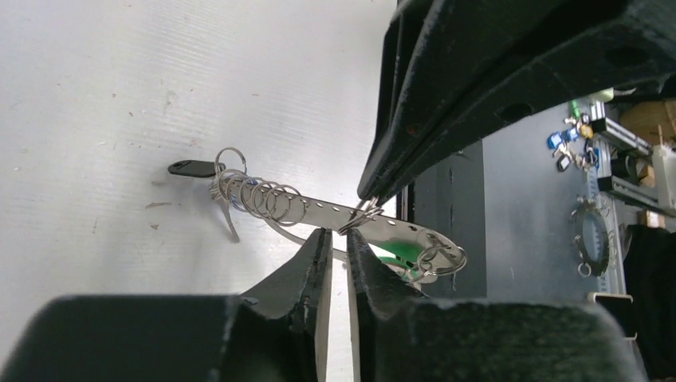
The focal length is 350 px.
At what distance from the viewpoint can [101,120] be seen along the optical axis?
9.61 inches

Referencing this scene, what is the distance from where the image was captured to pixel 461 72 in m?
0.099

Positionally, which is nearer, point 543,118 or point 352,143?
point 352,143

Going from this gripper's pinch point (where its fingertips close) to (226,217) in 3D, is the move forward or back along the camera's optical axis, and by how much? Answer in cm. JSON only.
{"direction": "forward", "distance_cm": 13.0}

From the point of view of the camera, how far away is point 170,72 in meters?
0.275

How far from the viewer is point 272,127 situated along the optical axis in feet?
1.037

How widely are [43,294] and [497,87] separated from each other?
0.273m

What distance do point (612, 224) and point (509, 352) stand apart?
84.8cm

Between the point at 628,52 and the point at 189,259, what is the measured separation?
0.270 m

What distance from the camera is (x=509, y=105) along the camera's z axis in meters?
0.104

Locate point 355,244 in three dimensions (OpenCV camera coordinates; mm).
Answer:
(4, 18, 119)

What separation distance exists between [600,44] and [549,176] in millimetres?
591

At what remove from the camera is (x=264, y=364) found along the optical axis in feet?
0.129

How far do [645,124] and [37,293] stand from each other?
372.3 cm

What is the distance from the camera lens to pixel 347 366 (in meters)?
0.317

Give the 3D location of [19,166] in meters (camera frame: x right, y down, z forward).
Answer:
(-0.204, -0.017, 0.216)

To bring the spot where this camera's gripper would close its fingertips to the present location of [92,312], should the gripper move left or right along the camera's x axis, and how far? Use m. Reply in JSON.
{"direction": "left", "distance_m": 0.022}

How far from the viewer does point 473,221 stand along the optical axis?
17.80 inches

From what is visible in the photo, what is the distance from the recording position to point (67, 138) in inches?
9.12

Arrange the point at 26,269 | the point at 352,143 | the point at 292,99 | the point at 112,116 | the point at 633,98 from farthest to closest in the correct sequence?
the point at 633,98
the point at 352,143
the point at 292,99
the point at 112,116
the point at 26,269

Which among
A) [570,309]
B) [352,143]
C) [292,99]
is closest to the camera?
[570,309]

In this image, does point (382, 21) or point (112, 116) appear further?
point (382, 21)

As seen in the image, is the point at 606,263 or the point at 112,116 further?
the point at 606,263

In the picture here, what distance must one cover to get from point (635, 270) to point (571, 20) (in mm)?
1054

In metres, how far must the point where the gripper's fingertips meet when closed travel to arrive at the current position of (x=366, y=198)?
0.023

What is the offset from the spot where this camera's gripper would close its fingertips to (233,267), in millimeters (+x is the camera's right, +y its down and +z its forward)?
(-86, 41, 127)

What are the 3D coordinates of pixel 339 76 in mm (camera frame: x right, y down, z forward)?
(-3, -125, 369)
